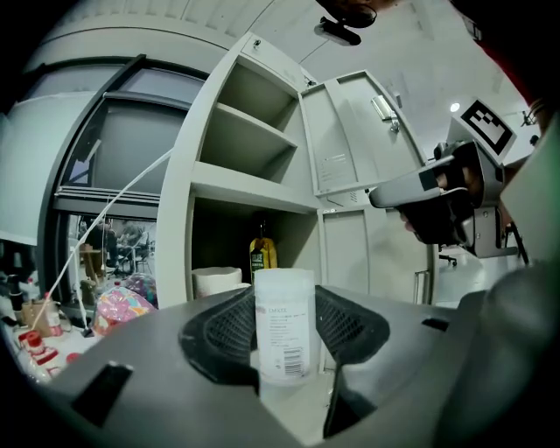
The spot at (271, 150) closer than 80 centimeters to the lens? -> Yes.
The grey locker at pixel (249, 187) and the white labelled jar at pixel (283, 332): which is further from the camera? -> The grey locker.
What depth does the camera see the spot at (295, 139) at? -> Around 38.6 centimeters.
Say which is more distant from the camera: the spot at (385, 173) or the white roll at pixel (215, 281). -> The spot at (385, 173).
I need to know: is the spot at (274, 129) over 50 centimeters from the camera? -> No.
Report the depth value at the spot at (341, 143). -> Around 28.0 centimeters.
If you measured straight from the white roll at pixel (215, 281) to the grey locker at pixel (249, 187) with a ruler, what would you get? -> Around 14.8 centimeters.
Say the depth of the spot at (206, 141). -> Around 32.2 centimeters.
